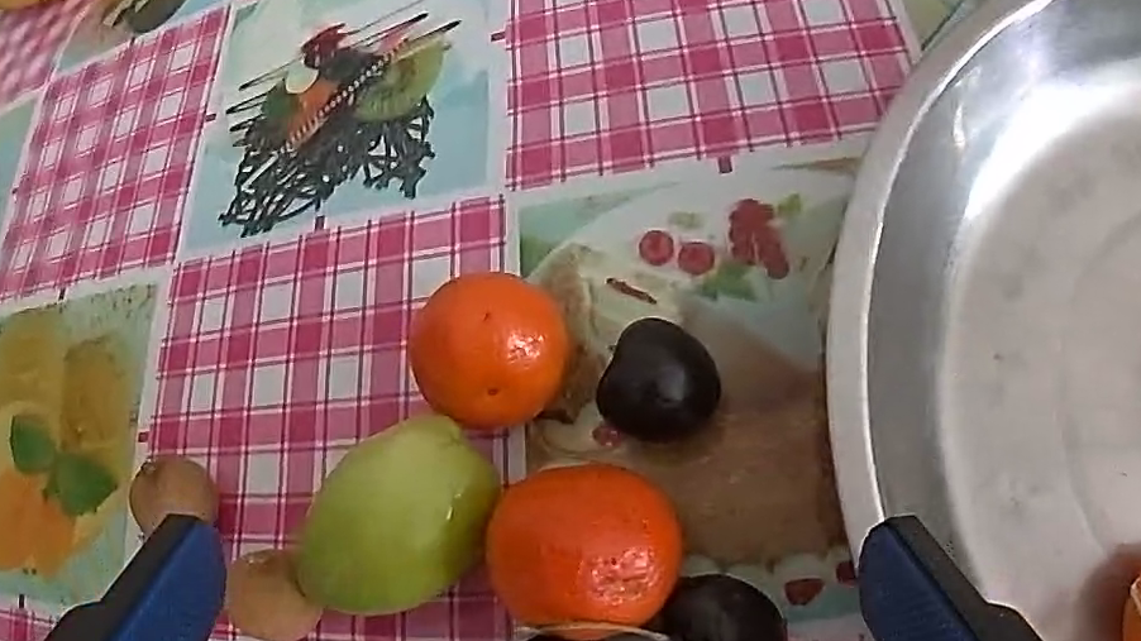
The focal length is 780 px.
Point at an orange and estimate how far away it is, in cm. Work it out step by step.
Pixel: (487, 350)
Edge pixels: (417, 314), (561, 385)
Size in the image = √((561 − 417)² + (385 − 314)²) = 161 px
True size ≈ 3.6 cm
Depth = focal length × true size / size in the image = 780 × 3.6 / 161 = 17.4 cm
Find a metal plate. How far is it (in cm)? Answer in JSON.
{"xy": [1120, 128], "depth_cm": 16.8}
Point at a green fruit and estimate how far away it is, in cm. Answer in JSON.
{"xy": [396, 521], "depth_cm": 15.6}
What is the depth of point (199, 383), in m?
0.23
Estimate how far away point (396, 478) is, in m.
0.16
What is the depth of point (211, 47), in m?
0.29
